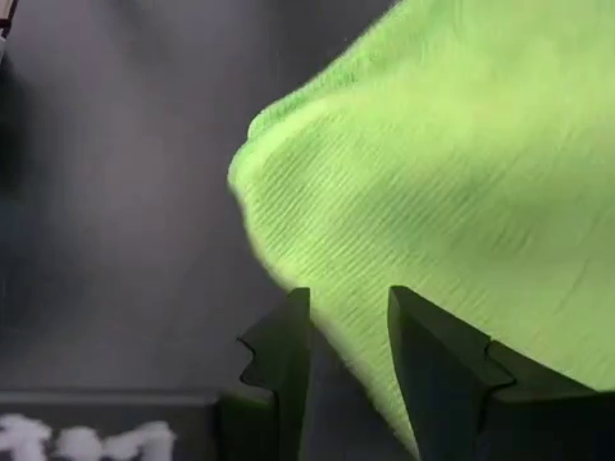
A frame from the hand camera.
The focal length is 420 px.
Query: Range to the surface at (159, 80) (inches)?
Result: 8.5 in
Query: How far into the scene is the surface at (477, 393), counting from the camera (inches)?
Result: 2.4 in
Query: need distance the surface at (449, 433) to the surface at (547, 173)
Report lengths in inches.
Result: 3.6 in
Query: What is the true 3D distance from the surface at (92, 27) to the surface at (74, 178) (inches)?
Result: 3.8 in
Query: Can you tell how far the surface at (449, 433) is from the camera (inches)?
Result: 2.7 in
Query: What is the direct line distance between the surface at (159, 80) and the surface at (434, 23) (inches)?
Result: 5.5 in
Query: Compute the depth difference, the surface at (74, 178) minus the surface at (434, 23). Report lengths in inches.
Result: 2.5 in
